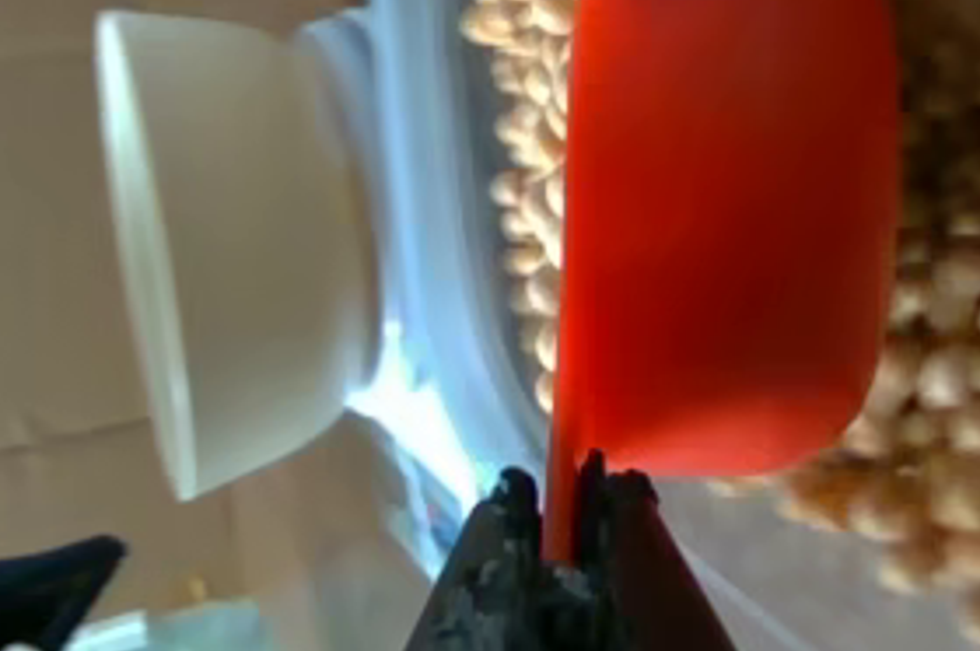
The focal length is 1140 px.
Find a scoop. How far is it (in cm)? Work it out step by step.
Location: (729, 187)
Edges: (565, 218), (894, 238)
Size in pixels = √((894 - 565)² + (238 - 218)²) = 330 px
Physical size ≈ 3.0 cm
Distance = focal length × physical size / size in pixels = 1140 × 3.0 / 330 = 10.4 cm
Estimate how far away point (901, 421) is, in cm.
12.8
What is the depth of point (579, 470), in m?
0.09
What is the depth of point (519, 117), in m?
0.19
